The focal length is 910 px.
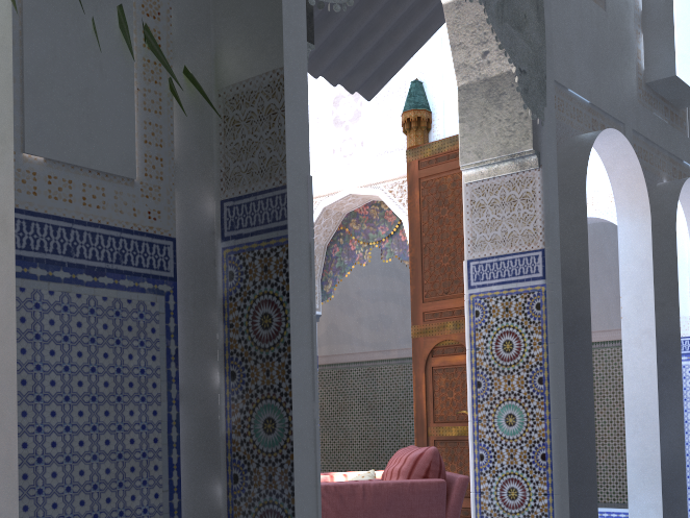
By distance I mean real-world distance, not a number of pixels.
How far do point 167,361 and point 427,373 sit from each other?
3846 millimetres

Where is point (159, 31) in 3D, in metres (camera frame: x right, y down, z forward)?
(-0.40, -0.48, 2.08)

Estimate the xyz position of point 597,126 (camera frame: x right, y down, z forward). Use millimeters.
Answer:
(1065, -549, 3930)

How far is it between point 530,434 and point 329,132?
4.09 m

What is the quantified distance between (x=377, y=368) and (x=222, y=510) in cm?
688

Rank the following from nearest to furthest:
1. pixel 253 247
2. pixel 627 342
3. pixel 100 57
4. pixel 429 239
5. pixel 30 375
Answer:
1. pixel 30 375
2. pixel 100 57
3. pixel 253 247
4. pixel 627 342
5. pixel 429 239

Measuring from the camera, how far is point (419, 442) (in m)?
5.62

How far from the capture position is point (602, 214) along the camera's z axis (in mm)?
5146

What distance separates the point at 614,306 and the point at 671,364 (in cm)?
343

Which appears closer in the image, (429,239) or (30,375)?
(30,375)

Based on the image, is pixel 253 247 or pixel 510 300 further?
pixel 510 300

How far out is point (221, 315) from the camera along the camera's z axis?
2.10 meters

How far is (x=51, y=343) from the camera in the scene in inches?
68.6

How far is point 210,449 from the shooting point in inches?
79.7

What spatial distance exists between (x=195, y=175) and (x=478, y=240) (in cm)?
115

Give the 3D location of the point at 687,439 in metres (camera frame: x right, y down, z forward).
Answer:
(1.80, 0.94, 4.65)

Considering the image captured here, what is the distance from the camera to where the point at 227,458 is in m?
2.04

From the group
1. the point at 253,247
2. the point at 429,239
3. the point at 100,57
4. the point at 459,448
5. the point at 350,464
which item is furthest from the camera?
the point at 350,464

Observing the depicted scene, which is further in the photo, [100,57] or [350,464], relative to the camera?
[350,464]

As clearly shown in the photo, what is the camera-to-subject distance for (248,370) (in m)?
2.03

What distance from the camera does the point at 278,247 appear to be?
2.01 m

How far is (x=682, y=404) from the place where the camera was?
13.1ft

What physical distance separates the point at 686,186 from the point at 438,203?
163 centimetres
